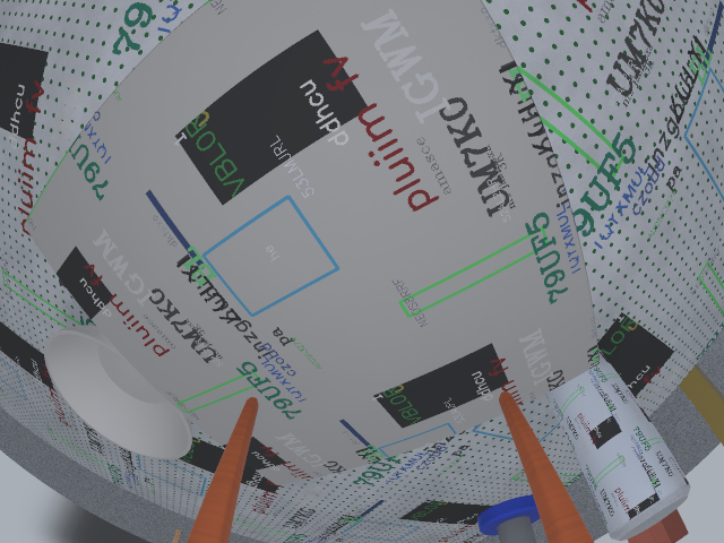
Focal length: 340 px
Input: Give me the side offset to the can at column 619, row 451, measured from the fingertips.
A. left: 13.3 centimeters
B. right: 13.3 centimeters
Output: B
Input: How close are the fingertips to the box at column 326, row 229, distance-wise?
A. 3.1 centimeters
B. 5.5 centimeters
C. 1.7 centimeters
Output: B
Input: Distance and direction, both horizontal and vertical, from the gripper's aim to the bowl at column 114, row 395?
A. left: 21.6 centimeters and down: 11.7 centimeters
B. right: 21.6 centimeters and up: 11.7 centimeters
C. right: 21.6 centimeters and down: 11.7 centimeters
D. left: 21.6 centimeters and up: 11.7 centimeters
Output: A
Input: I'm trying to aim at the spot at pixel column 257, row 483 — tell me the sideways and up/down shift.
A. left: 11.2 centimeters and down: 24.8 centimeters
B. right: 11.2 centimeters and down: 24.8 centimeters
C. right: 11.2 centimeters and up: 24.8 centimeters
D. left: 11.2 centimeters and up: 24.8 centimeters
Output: A
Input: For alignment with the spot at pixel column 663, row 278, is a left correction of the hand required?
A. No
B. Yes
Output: A
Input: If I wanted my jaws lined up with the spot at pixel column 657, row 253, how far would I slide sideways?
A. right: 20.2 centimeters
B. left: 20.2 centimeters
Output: A
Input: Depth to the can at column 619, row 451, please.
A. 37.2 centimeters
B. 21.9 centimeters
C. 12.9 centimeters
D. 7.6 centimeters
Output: C
